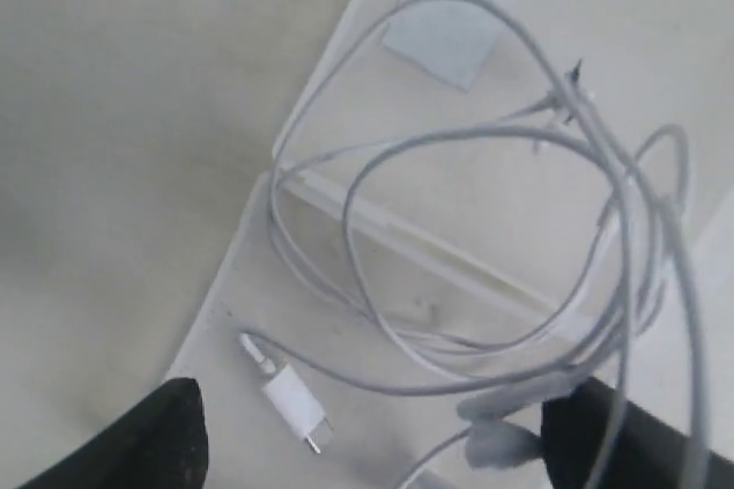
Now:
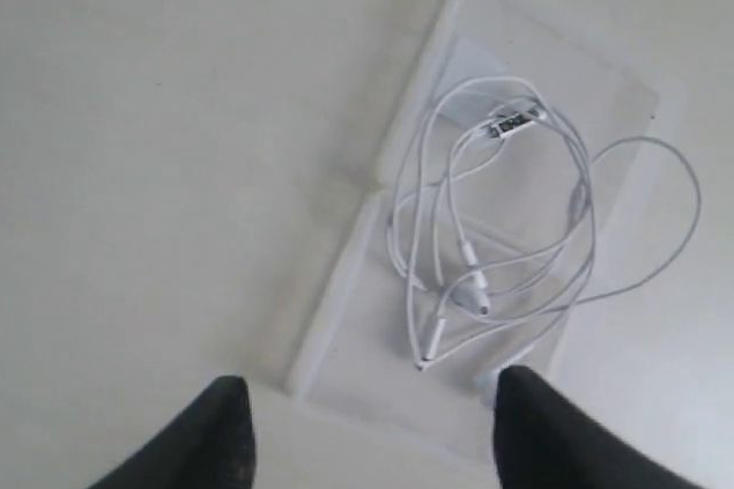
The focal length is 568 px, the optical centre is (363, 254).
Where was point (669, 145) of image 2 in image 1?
out of view
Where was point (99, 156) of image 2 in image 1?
out of view
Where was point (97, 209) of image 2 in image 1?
out of view
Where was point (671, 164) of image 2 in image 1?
out of view
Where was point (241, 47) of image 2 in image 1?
out of view
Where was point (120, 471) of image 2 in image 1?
on the gripper
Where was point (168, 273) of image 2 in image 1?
out of view
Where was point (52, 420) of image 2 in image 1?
out of view
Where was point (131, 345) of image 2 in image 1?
out of view
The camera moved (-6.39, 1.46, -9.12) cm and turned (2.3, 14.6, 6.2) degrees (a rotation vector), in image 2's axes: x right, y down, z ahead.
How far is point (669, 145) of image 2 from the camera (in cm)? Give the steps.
In image 1: out of view, so can't triangulate
Depth ≈ 25.8 cm
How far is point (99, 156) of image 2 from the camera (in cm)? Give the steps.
In image 1: out of view, so can't triangulate
Depth ≈ 20.6 cm
